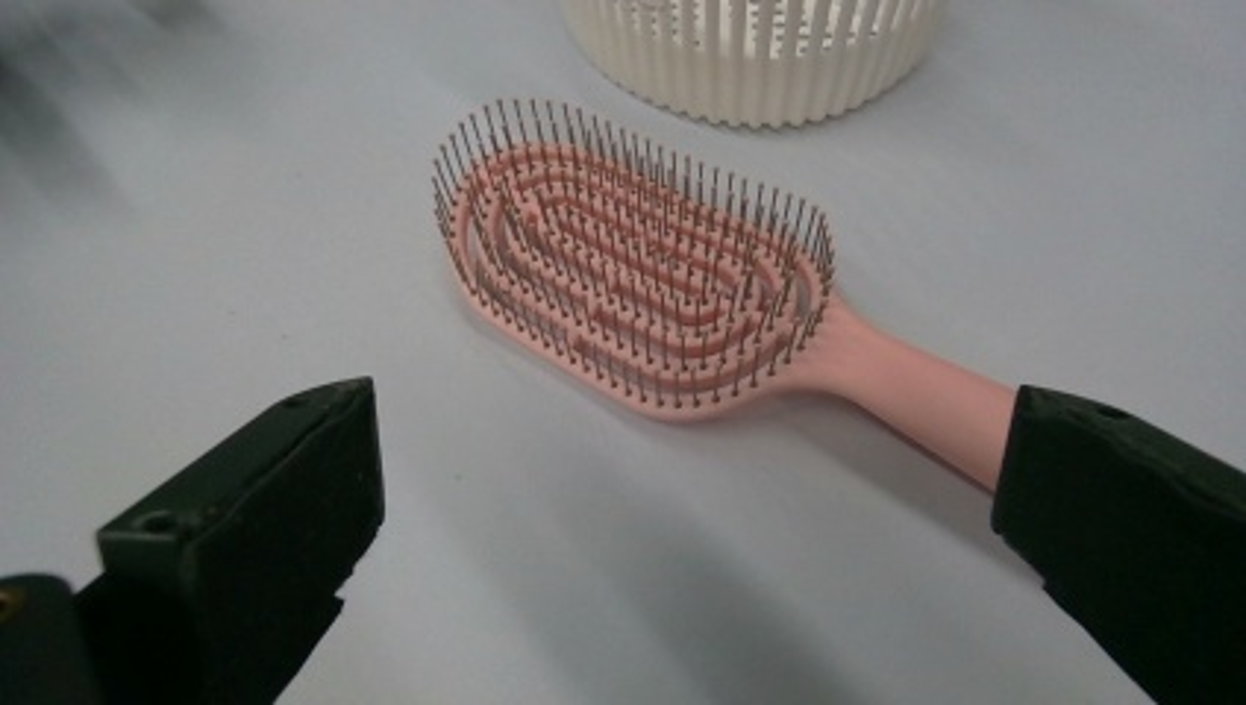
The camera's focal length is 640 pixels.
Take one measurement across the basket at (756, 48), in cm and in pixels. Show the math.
True span ~ 11.1 cm
Opposite edges: (598, 64), (915, 64)
Span in the image = 915 - 598 = 317 px
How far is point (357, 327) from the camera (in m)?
0.201
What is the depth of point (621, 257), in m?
0.188
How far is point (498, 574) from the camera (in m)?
0.159
